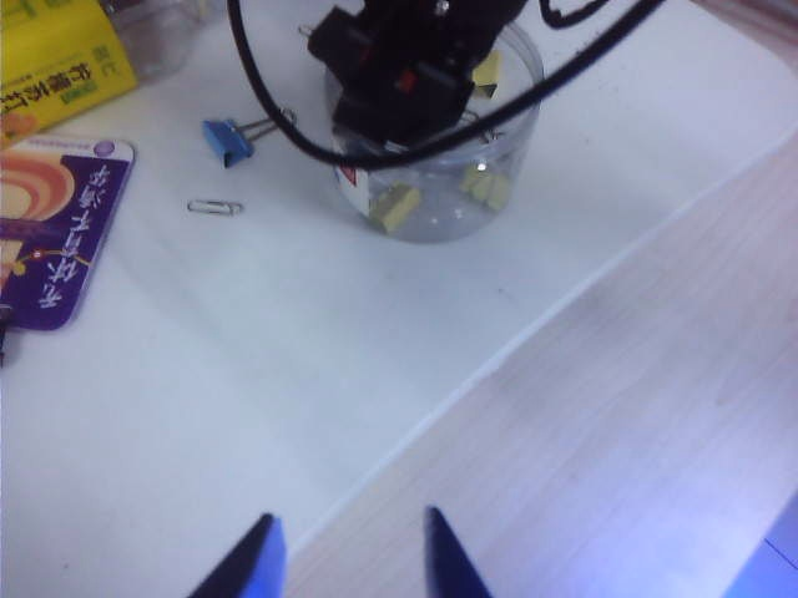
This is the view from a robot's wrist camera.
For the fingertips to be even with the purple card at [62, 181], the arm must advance 21.6 centimeters.
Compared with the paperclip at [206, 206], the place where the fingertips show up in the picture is lower.
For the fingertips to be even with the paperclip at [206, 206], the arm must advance 21.4 centimeters.
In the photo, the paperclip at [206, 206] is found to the left of the gripper.
